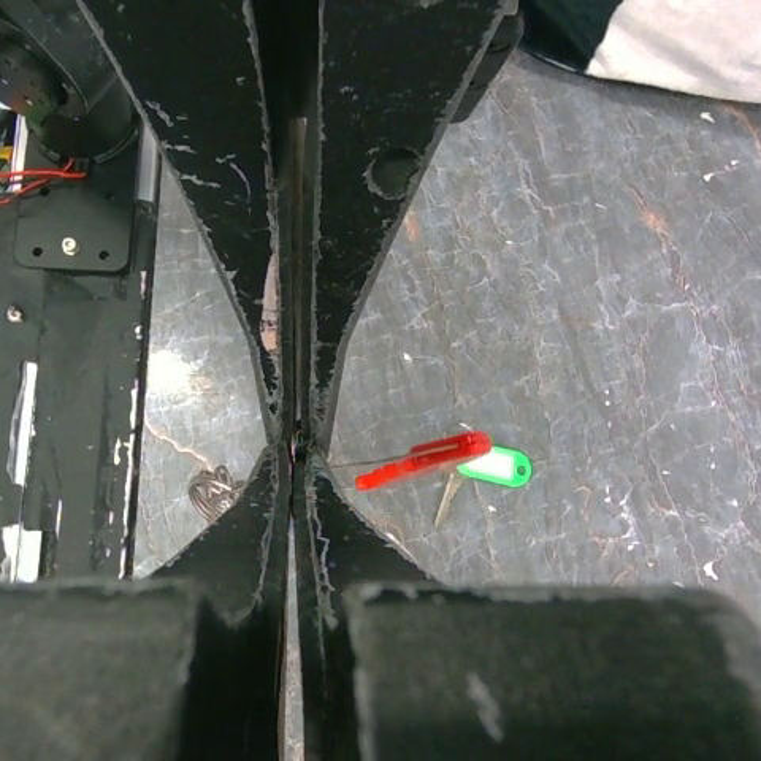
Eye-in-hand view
| sideways alignment to the green key | right 4.9 in |
| the green key approach-axis distance ahead of gripper | 5.6 in |
